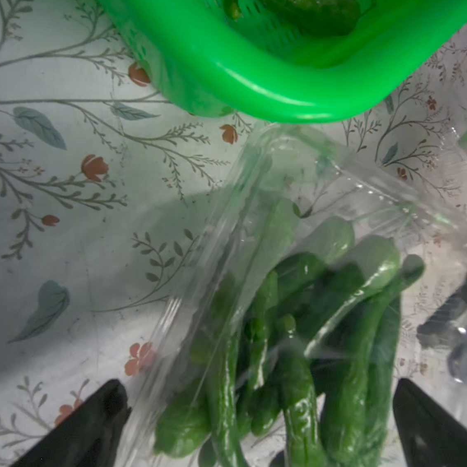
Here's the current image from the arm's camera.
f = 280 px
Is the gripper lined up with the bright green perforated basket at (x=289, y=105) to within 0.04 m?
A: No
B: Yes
A
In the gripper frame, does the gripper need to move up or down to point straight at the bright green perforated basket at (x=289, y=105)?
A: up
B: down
A
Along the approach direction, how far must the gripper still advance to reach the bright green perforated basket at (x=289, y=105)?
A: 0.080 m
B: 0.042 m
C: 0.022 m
C
